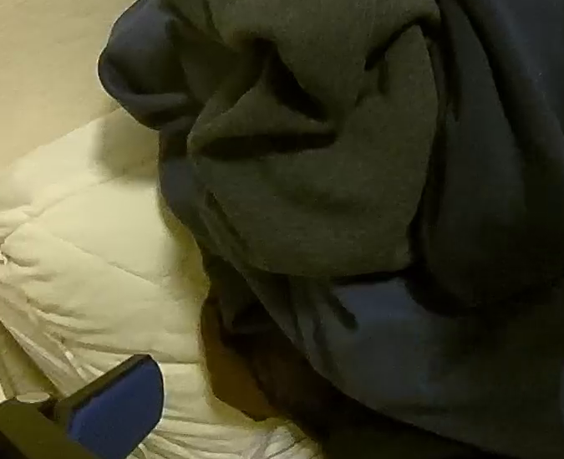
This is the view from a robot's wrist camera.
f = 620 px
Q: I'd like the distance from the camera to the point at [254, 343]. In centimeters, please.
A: 39.2 centimeters
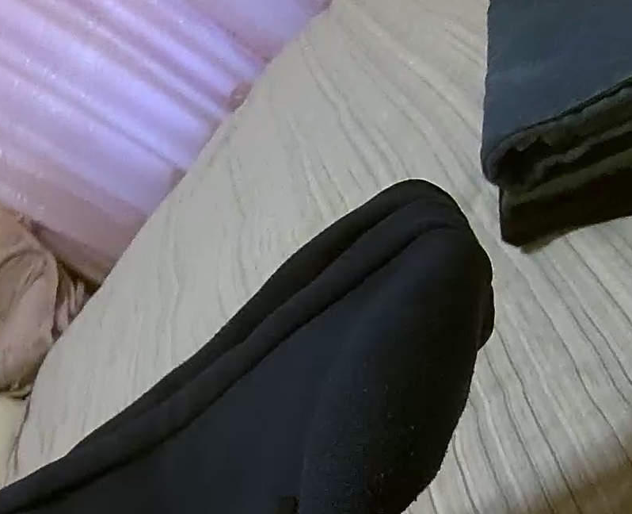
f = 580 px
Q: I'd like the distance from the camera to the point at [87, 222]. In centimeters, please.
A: 210.1 centimeters
